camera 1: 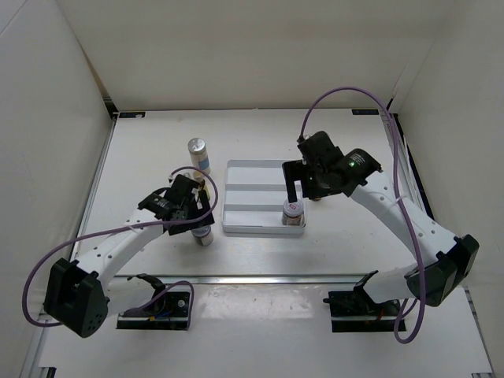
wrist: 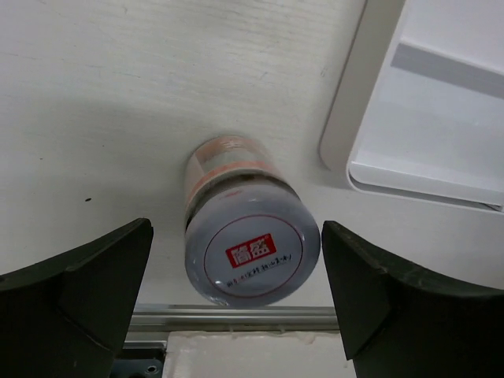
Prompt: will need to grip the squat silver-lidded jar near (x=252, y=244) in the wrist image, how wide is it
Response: 54 mm.

